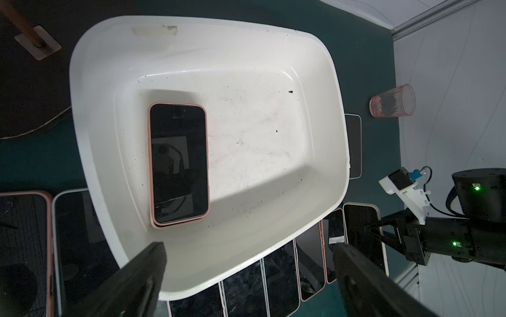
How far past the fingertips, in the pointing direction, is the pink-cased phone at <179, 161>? 142 mm
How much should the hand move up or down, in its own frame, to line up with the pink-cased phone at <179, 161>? down by 27 mm
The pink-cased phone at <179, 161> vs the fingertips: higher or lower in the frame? higher
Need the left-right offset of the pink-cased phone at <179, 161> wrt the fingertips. left by 93 mm
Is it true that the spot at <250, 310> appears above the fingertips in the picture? no
